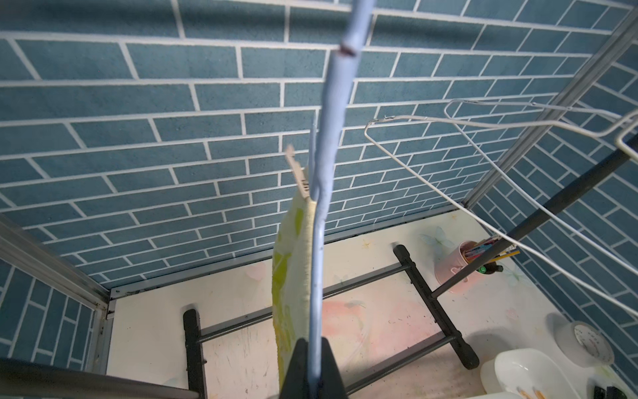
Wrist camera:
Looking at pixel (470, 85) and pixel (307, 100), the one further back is pixel (470, 85).
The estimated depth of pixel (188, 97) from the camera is 29.0 centimetres.
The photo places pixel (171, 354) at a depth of 46.1 centimetres.
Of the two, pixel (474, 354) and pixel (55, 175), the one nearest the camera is pixel (55, 175).
